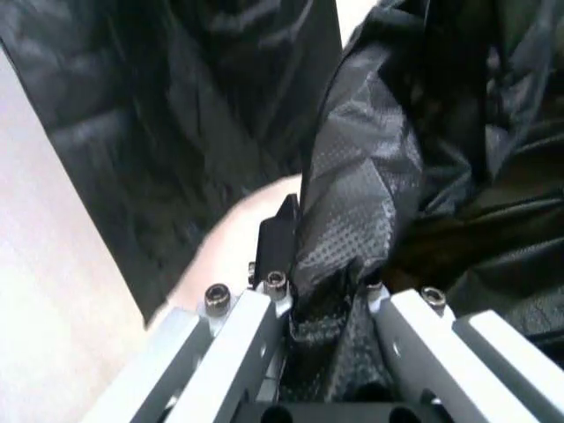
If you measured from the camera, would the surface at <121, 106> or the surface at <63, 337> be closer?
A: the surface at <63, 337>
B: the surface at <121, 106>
B: the surface at <121, 106>
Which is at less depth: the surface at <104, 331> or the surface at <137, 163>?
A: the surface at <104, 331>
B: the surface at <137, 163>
B: the surface at <137, 163>
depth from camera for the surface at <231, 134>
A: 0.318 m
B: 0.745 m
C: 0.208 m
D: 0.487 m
A: 0.318 m
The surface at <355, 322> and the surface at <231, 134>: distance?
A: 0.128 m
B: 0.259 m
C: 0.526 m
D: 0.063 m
B: 0.259 m
